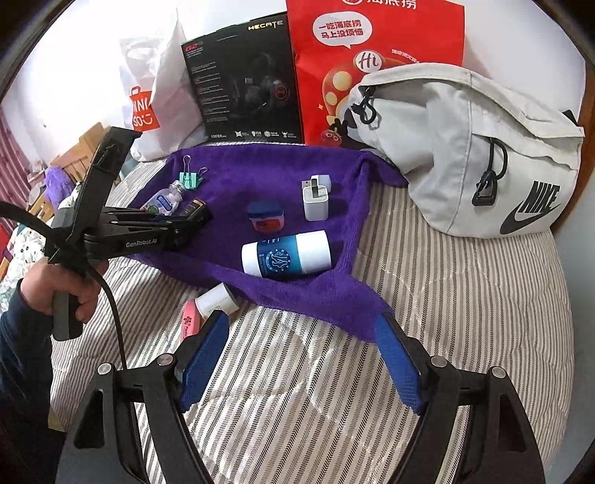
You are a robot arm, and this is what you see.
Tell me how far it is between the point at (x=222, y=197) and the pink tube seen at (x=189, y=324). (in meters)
0.180 m
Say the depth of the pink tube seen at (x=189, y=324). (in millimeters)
187 mm
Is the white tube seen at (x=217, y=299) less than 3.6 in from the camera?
no
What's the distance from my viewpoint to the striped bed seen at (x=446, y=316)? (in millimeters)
176 mm
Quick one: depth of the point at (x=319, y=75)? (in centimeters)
24.1 cm
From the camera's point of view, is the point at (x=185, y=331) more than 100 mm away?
yes
